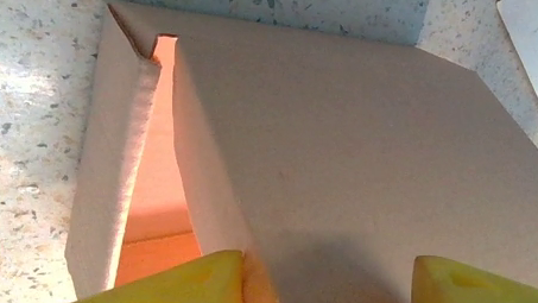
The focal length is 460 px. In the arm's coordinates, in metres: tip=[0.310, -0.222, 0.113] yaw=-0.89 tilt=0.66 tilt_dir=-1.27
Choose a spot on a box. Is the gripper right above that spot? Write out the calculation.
Box: pixel (333, 157)
Going straight down, the gripper lands at: (330, 278)
Gap right in the image ≈ 0.022 m
Gap up in the image ≈ -0.003 m
Image right, in the arm's axes = (cos(yaw), sin(yaw)) = (cos(-0.89), sin(-0.89)) = (0.629, -0.777)
Image up, in the arm's axes = (-sin(yaw), cos(yaw)) = (0.777, 0.629)
Move = gap right * image right + gap up * image up = 0.022 * (0.629, -0.777) + (-0.003) * (0.777, 0.629) = (0.012, -0.019) m
Target = tip + move = (0.310, -0.222) + (0.012, -0.019) = (0.322, -0.241) m
Length of the move = sqrt(0.012^2 + (-0.019)^2) = 0.022 m
Lined up (within 0.02 m)? 0.022 >= 0.02, so no
